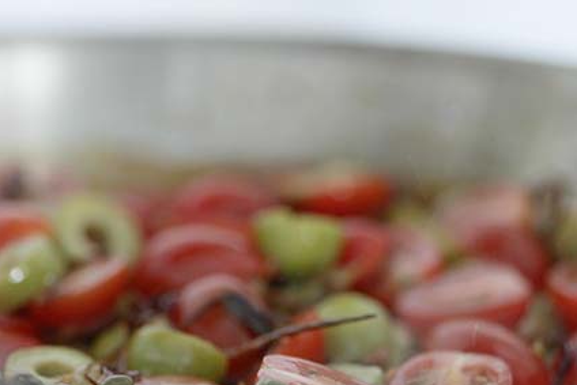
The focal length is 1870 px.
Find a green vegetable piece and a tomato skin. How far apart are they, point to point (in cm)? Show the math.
Green vegetable piece: at (174, 354), depth: about 38.6 cm
Tomato skin: at (467, 297), depth: about 42.4 cm
Gap in the image plane: about 6.8 cm
Depth gap = 42.4 - 38.6 = 3.8 cm
Distance = sqrt(gap in the image plane^2 + depth gap^2) = sqrt(6.8^2 + 3.8^2) = 7.8 cm
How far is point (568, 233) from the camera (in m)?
0.45
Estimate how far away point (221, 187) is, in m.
0.48
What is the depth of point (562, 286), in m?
0.43
